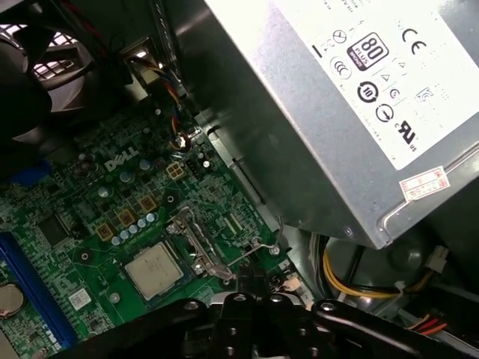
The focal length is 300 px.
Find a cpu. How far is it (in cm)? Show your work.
Location: (153, 270)
Opposite edges: (134, 283), (174, 258)
Size in the image = √((174 − 134)² + (283 − 258)²) = 47 px
Physical size ≈ 3.4 cm
Depth = focal length × physical size / size in the image = 300 × 3.4 / 47 = 21.7 cm
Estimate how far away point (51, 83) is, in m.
0.14
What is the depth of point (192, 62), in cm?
16.1
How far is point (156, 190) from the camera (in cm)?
22.5
